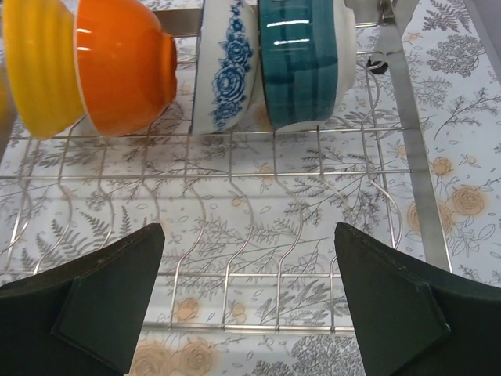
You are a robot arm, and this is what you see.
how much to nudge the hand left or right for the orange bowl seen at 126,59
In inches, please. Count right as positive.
-3.4

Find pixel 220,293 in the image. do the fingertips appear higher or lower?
higher

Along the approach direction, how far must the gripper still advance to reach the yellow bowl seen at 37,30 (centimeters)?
13.4

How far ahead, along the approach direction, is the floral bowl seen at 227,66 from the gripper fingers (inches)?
4.4

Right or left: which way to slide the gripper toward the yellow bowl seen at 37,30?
left

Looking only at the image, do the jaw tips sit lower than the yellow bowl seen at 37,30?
yes

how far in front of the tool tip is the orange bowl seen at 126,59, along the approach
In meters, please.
0.124

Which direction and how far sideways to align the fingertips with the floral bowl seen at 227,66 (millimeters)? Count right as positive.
-15

